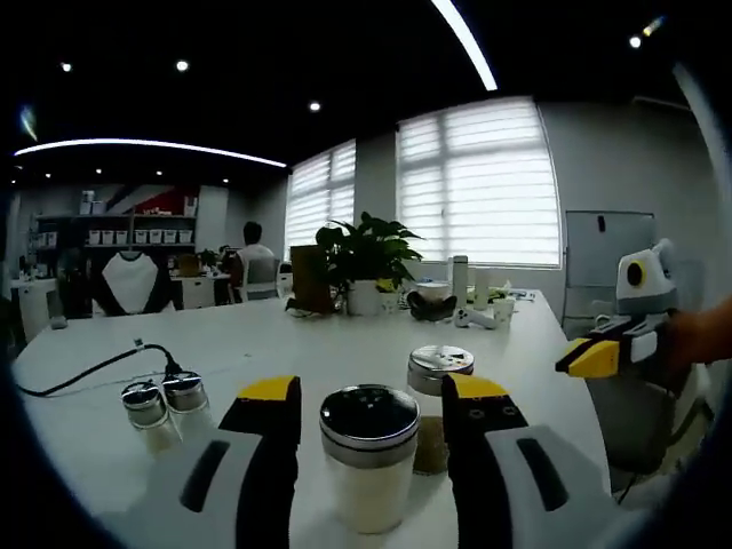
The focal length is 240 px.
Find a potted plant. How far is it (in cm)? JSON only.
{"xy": [364, 254], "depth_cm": 82.1}
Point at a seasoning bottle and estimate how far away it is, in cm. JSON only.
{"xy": [432, 360], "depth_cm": 17.2}
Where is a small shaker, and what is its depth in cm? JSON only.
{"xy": [184, 389], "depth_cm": 14.1}
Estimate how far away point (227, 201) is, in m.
4.357
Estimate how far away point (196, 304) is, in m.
2.097
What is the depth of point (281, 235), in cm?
420.6
